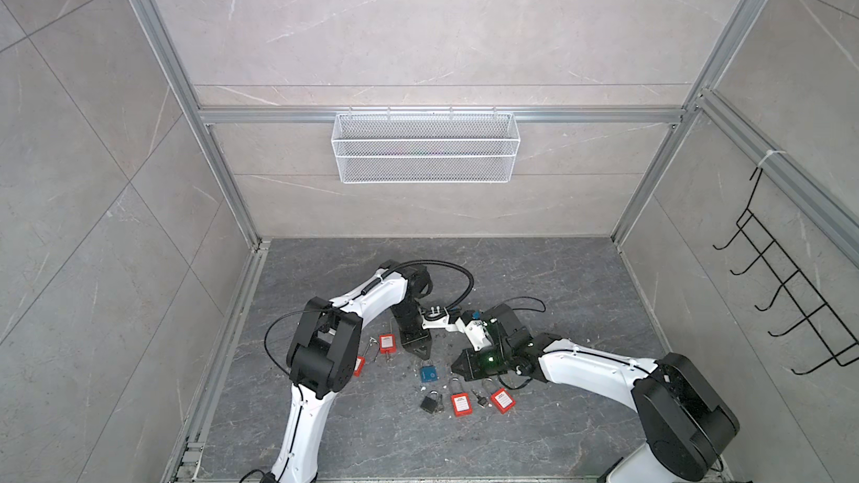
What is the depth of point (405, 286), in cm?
74.6
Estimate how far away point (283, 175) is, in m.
1.084
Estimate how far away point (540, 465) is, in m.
0.811
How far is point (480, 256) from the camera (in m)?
1.191
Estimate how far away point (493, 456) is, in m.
0.823
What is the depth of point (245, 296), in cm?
111.5
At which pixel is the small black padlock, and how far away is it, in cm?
(430, 403), 89.2 cm
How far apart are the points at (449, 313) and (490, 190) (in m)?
0.454
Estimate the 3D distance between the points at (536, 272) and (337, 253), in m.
0.615
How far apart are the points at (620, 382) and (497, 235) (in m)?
0.798
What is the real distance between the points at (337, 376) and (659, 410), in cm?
42.6
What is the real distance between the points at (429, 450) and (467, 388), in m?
0.168
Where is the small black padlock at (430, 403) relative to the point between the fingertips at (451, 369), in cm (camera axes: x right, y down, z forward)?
-4.9, 8.2, 0.9
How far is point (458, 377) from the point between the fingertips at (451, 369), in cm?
6.2
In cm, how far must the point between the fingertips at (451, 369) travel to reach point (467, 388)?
7.6
